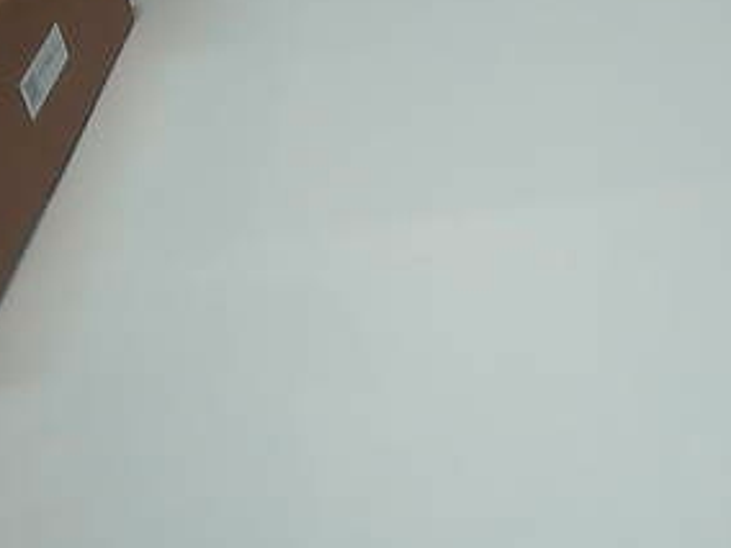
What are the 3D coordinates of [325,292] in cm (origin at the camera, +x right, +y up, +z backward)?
(-1.1, -0.5, -32.8)

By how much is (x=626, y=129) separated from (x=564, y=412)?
0.394 feet

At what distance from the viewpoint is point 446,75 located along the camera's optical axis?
1.335 ft

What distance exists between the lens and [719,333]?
28.4cm

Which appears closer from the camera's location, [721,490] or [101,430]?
[721,490]

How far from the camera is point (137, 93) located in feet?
1.435

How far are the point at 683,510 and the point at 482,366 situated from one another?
6.6 centimetres

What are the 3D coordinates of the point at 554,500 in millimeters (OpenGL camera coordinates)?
(42, -50, -256)

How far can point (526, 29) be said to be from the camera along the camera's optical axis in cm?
42.1

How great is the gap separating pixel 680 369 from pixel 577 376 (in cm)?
2.5

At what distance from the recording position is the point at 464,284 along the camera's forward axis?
319 millimetres

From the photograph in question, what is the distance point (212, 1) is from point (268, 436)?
254 millimetres

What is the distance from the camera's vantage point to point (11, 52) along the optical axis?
37.1 cm

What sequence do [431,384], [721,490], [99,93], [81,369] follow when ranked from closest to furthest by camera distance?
[721,490], [431,384], [81,369], [99,93]

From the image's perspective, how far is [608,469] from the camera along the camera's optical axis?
0.850ft

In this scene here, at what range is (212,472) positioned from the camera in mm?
284

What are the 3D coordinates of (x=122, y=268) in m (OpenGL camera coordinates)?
(-0.072, 0.002, -0.356)

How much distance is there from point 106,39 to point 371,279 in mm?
186

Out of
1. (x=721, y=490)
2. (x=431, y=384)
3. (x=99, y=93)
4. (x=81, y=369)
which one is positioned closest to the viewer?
(x=721, y=490)

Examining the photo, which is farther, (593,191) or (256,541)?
(593,191)

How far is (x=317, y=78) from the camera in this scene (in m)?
0.422

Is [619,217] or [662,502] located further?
[619,217]

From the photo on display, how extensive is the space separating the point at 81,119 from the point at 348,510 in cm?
21.3
